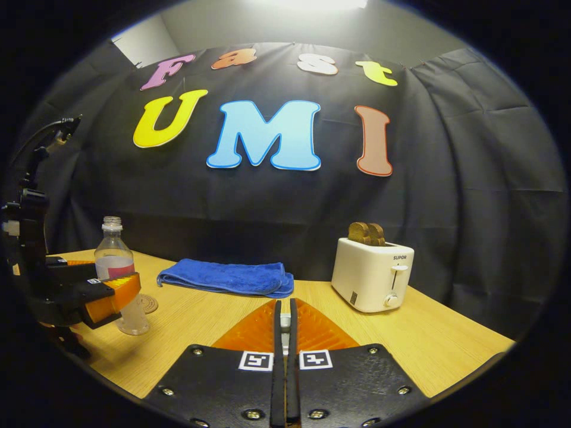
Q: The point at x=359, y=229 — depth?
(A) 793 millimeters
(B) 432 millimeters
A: (B)
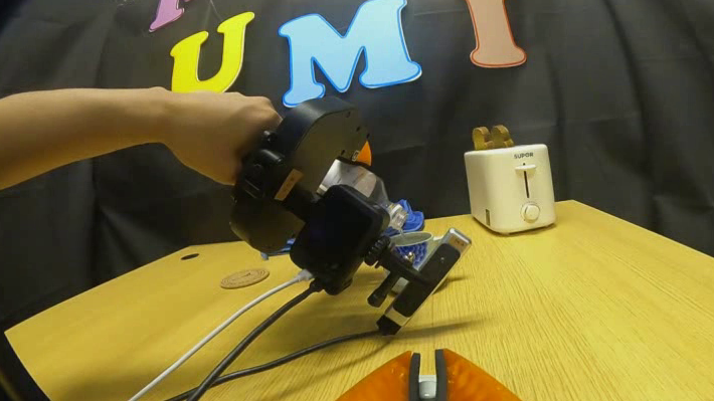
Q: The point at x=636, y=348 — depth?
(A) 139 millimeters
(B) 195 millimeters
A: (A)
